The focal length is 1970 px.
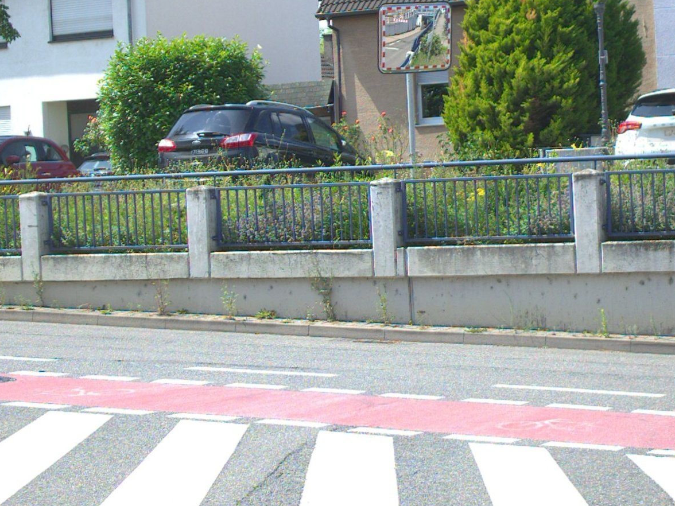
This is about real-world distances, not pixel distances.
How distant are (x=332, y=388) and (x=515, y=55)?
917 inches

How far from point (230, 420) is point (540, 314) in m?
9.65

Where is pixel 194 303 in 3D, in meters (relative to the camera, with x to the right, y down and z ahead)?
(-1.82, 0.65, 25.16)

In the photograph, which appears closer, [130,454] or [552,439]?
[130,454]

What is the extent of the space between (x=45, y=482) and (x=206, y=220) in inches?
560

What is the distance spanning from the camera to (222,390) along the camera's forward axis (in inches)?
640

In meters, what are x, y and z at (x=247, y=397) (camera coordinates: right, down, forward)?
(-0.72, 1.15, 15.82)

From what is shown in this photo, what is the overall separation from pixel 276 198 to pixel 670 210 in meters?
5.37

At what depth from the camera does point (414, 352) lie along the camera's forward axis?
21449mm

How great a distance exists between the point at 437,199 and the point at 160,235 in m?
3.97

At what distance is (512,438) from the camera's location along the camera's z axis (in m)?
13.5

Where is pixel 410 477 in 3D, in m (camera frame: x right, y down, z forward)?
(0.42, 1.30, 11.41)

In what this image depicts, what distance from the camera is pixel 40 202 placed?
26.0 m

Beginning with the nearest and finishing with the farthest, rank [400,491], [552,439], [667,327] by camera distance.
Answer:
[400,491] → [552,439] → [667,327]

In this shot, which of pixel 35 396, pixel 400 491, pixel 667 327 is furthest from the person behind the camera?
pixel 667 327

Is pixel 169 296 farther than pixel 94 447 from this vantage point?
Yes

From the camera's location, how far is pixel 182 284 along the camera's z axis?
2520 centimetres

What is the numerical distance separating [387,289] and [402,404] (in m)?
8.29

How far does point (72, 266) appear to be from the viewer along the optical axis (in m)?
25.9

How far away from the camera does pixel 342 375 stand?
18.0 metres

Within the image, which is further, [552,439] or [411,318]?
[411,318]

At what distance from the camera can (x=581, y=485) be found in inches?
442

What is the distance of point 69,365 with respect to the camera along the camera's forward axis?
60.3 ft
